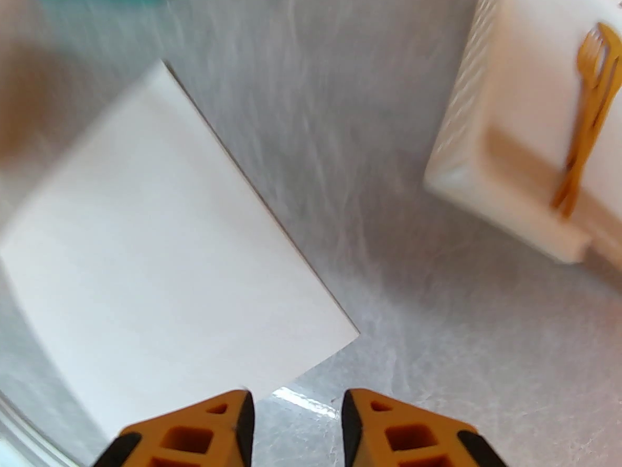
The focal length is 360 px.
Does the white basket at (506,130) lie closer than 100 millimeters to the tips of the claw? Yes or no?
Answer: No.
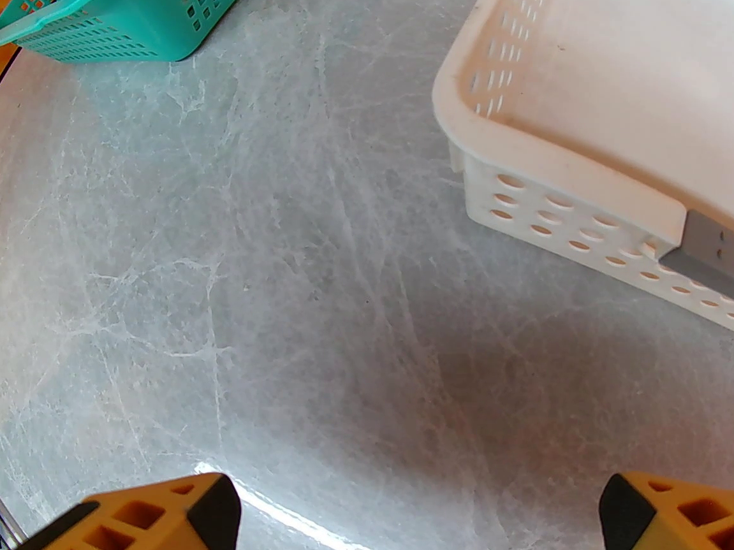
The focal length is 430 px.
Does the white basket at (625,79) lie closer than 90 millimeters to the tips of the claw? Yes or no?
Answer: No.
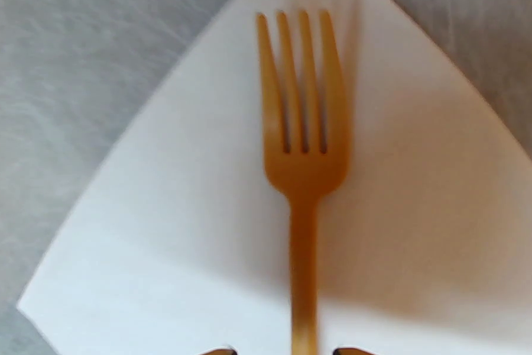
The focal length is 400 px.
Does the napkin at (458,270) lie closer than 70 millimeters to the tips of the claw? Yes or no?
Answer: Yes.
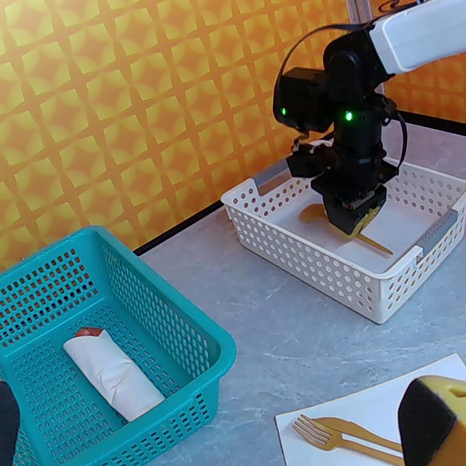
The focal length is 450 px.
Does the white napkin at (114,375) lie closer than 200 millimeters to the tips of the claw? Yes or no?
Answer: No.
